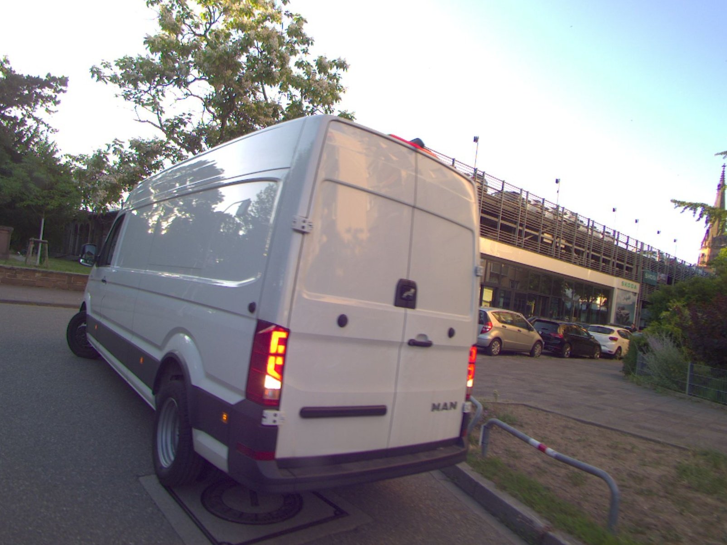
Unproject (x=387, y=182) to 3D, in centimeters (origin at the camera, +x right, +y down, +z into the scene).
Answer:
(15, -55, 286)

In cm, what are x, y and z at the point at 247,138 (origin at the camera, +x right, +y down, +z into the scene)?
(-85, -94, 328)

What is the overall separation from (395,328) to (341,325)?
44cm

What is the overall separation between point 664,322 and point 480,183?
1120 centimetres

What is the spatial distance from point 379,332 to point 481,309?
39.8 inches

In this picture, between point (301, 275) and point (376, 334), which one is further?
point (376, 334)

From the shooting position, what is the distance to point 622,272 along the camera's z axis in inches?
1871

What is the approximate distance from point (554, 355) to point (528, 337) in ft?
11.1

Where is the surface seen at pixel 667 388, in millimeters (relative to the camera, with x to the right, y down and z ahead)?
(6966, 2554, 10430)

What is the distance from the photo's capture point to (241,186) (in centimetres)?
308

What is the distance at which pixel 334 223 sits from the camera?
2.63 m

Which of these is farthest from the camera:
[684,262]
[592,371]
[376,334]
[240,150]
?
[684,262]

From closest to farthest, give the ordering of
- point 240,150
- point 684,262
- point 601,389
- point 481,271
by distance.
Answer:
point 240,150
point 481,271
point 601,389
point 684,262

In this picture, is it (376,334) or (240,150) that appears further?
(240,150)

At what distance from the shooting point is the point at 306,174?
2.54 metres

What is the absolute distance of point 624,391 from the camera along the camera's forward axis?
9.57m

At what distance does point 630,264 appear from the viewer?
150ft

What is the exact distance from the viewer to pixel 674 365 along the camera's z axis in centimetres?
1020

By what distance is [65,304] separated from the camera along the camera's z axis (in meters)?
12.6

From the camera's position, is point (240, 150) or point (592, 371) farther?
point (592, 371)

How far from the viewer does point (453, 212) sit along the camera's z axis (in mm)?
3302

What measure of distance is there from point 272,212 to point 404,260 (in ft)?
2.94

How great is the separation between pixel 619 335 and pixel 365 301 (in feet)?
72.3
